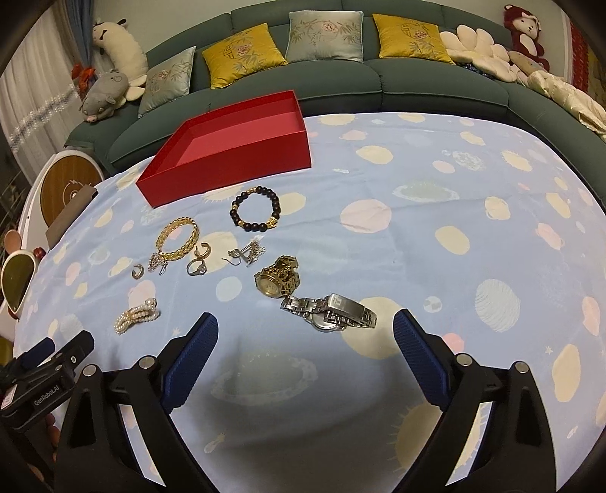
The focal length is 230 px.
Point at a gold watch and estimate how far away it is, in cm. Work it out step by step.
Location: (278, 281)
Endpoints: (270, 265), (291, 294)
Span in pixels = sqrt((291 - 270)^2 + (294 - 265)^2) = 36 px
Physical span: about 2.7 cm
Depth = focal length * physical span / span in pixels = 230 * 2.7 / 36 = 17.2 cm
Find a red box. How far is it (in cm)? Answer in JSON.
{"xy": [235, 151], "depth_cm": 24.6}
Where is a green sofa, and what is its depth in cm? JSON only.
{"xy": [416, 83], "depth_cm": 67.6}
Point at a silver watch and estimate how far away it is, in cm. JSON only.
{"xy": [331, 311], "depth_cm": 14.5}
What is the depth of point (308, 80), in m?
0.745
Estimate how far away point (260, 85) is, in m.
0.785
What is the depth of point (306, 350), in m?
0.144
